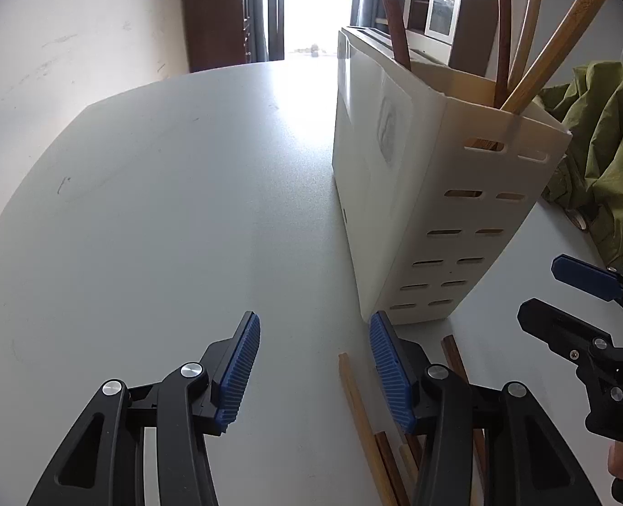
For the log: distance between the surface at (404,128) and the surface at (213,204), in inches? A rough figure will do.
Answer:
Approximately 9 in
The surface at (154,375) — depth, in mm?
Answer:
Approximately 163 mm
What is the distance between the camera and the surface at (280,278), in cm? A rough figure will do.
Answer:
Approximately 22 cm
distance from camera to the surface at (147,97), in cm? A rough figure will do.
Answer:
Approximately 51 cm
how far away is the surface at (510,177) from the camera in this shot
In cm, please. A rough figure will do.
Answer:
Approximately 9 cm
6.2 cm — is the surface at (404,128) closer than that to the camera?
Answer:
No
